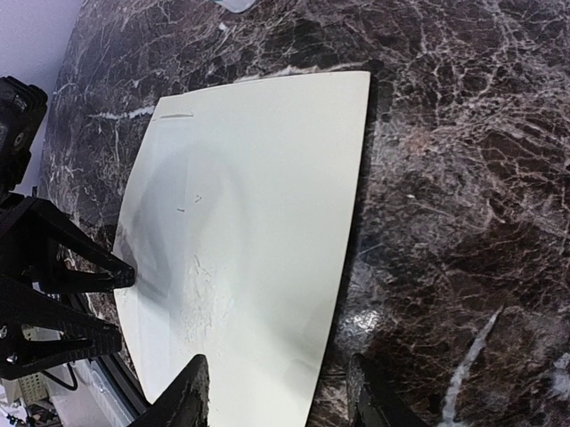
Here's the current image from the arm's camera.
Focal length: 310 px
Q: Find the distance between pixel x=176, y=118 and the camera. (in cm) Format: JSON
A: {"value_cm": 16.4}
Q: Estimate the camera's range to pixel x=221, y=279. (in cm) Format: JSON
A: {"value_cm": 13.9}
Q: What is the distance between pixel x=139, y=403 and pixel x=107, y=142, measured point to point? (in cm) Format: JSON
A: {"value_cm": 22.2}
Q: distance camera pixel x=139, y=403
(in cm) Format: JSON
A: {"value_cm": 20.5}
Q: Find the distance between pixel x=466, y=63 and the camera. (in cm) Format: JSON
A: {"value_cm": 7.8}
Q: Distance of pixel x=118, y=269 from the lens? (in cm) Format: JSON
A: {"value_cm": 17.0}
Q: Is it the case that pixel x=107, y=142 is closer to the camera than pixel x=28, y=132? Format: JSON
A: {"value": false}
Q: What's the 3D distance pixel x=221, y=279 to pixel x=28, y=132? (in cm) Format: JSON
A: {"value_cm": 11.7}
